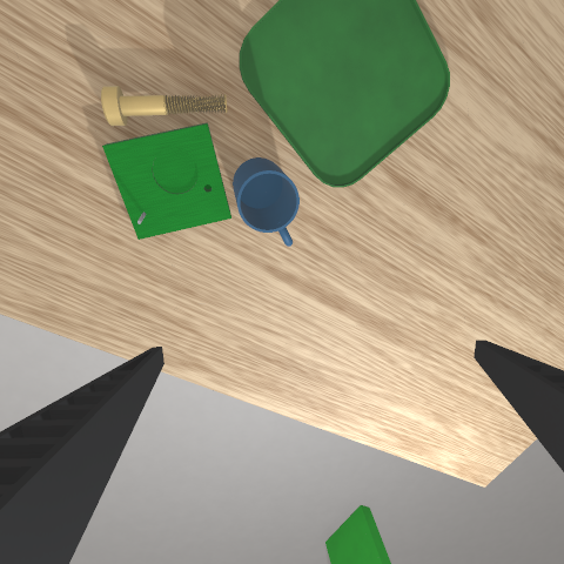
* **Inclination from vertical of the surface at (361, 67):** 90°
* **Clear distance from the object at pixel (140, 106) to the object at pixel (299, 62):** 0.025 m
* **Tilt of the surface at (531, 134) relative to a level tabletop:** 0°
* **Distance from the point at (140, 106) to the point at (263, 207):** 0.177 m
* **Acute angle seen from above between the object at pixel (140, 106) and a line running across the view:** 1°
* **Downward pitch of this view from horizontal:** 62°
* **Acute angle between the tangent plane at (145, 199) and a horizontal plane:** 0°
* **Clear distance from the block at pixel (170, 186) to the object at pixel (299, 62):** 0.058 m
